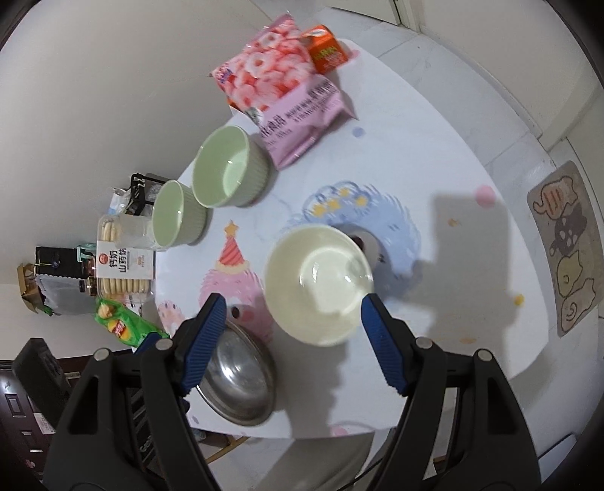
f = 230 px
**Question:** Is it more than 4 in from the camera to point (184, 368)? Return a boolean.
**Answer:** False

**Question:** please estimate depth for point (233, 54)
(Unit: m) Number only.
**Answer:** 0.669

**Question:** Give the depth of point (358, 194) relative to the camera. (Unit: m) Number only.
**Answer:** 0.246

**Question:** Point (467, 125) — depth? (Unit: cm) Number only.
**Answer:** 69.0

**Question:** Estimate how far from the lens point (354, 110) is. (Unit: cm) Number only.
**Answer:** 25.1

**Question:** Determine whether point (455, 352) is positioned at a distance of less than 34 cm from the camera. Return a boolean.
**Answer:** True

